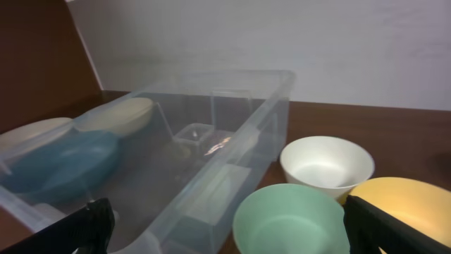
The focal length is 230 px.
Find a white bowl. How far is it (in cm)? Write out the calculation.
Pixel: (122, 119)
Opposite edges: (86, 131), (151, 109)
Size in the image = √((151 − 86)² + (131 − 109)²) = 69 px
Real size ≈ 12.1 cm
Depth = focal length × real size ÷ size in the image = 230 × 12.1 ÷ 69 = 40.3 cm
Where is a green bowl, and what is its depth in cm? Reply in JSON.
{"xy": [289, 218], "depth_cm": 29.0}
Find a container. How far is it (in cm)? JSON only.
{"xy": [187, 166], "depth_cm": 42.4}
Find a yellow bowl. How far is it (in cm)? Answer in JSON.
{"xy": [409, 198], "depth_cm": 26.6}
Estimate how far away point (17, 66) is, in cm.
79.1
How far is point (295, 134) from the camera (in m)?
0.477
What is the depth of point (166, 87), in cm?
49.3
